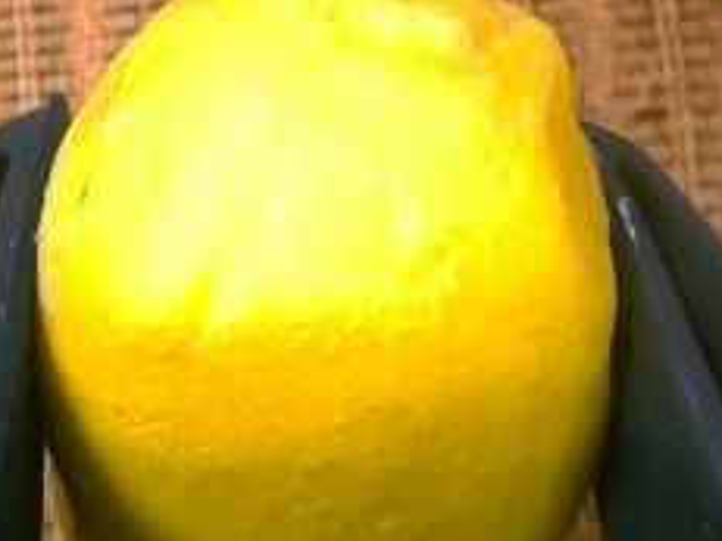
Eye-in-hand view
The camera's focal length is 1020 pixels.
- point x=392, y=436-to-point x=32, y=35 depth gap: 14 cm
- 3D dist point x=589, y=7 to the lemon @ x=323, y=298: 16 cm
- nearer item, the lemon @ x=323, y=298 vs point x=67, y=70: the lemon @ x=323, y=298
